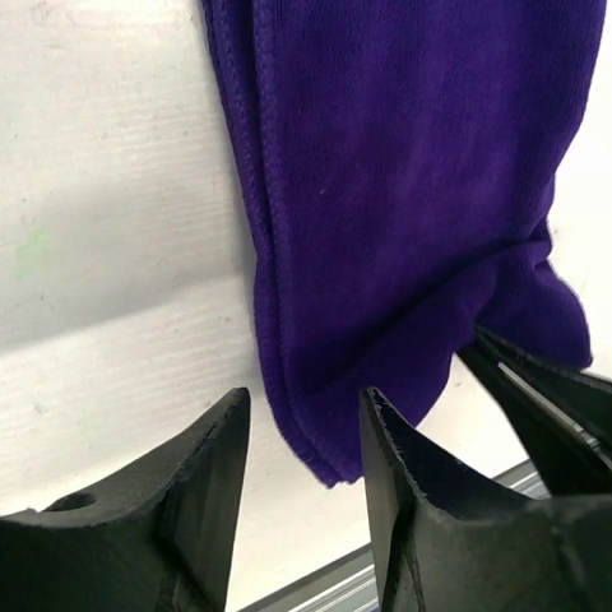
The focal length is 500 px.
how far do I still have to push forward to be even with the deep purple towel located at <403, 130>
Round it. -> 0.08 m.
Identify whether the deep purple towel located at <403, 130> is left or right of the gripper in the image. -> The answer is right.
